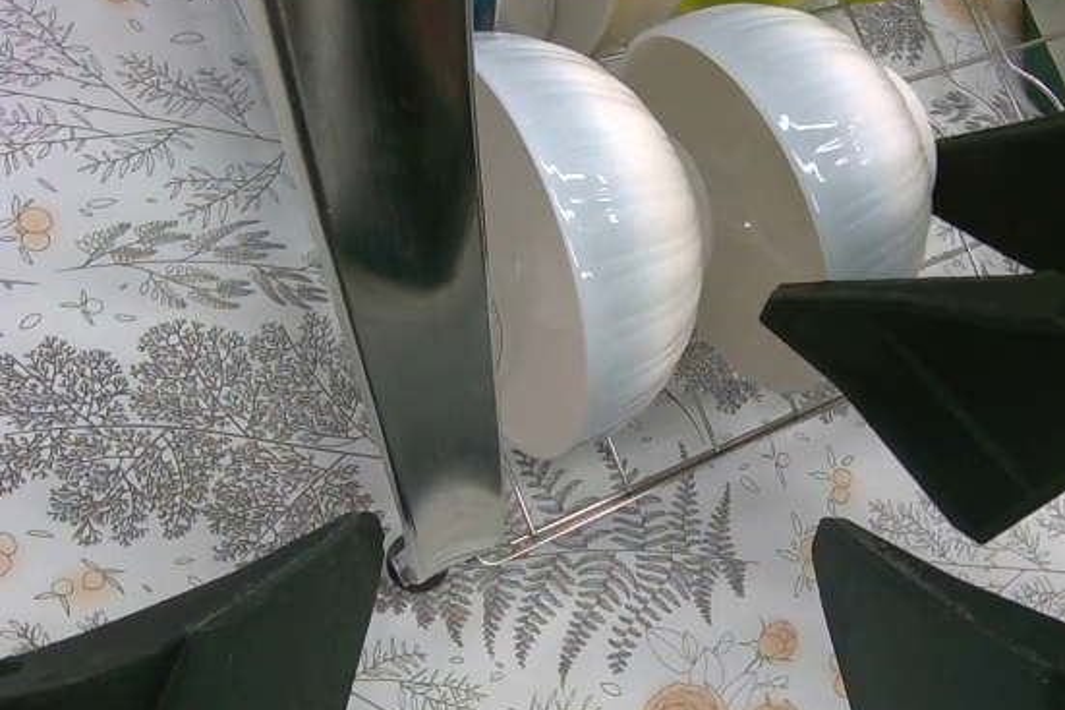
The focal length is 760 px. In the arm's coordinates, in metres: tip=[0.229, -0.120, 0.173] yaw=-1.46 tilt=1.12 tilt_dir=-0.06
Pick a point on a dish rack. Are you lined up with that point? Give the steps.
Dish rack: pixel (470, 496)
Going straight down, the gripper lands at: (465, 570)
Gap right in the image ≈ -0.024 m
Gap up in the image ≈ 0.007 m
Image right, in the arm's axes = (cos(yaw), sin(yaw)) = (cos(-1.46), sin(-1.46)) = (0.111, -0.994)
Image up, in the arm's axes = (-sin(yaw), cos(yaw)) = (0.994, 0.111)
Move = gap right * image right + gap up * image up = -0.024 * (0.111, -0.994) + 0.007 * (0.994, 0.111) = (0.004, 0.025) m
Goal = tip + move = (0.229, -0.120) + (0.004, 0.025) = (0.233, -0.095) m
Distance to move = sqrt(0.004^2 + 0.025^2) = 0.025 m
Lined up (within 0.02 m)? 0.025 >= 0.02, so no
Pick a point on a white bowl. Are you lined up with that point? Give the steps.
White bowl: pixel (594, 258)
Going straight down, the gripper lands at: (465, 570)
Gap right in the image ≈ 0.001 m
Gap up in the image ≈ 0.062 m
Image right, in the arm's axes = (cos(yaw), sin(yaw)) = (cos(-1.46), sin(-1.46)) = (0.111, -0.994)
Image up, in the arm's axes = (-sin(yaw), cos(yaw)) = (0.994, 0.111)
Move = gap right * image right + gap up * image up = 0.001 * (0.111, -0.994) + 0.062 * (0.994, 0.111) = (0.062, 0.006) m
Goal = tip + move = (0.229, -0.120) + (0.062, 0.006) = (0.291, -0.114) m
Distance to move = sqrt(0.062^2 + 0.006^2) = 0.062 m
Lined up (within 0.02 m)? 0.062 >= 0.02, so no
